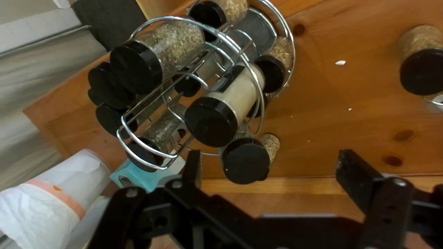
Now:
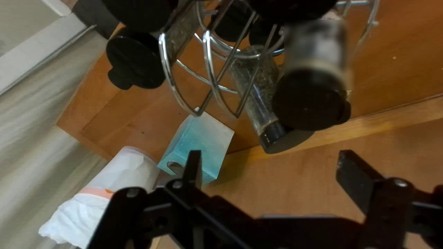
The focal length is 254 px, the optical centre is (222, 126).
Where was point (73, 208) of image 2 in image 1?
[16, 197]
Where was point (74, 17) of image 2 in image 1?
[72, 12]
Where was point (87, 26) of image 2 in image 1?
[82, 24]
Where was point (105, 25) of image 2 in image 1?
[99, 28]
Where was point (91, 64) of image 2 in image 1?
[75, 59]
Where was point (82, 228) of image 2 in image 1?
[19, 218]
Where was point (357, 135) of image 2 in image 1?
[276, 190]
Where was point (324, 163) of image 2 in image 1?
[247, 207]
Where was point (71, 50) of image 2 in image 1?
[59, 42]
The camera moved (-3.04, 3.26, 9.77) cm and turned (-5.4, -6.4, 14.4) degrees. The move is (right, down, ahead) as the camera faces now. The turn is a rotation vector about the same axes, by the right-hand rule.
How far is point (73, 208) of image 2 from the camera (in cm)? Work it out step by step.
In image 1: (16, 197)
Lens distortion: small
With the camera's turn undone = (16, 197) rotated by (5.4, 6.4, -14.4) degrees = (82, 208)
Disparity in x = 82 − 73 = 9 px, too small to triangulate
Estimated depth ≈ 69.4 cm
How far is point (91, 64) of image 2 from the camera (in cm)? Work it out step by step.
In image 1: (75, 59)
Lens distortion: small
With the camera's turn undone = (75, 59) rotated by (5.4, 6.4, -14.4) degrees = (94, 72)
Disparity in y = 72 − 64 = 8 px, too small to triangulate
Estimated depth ≈ 156.5 cm
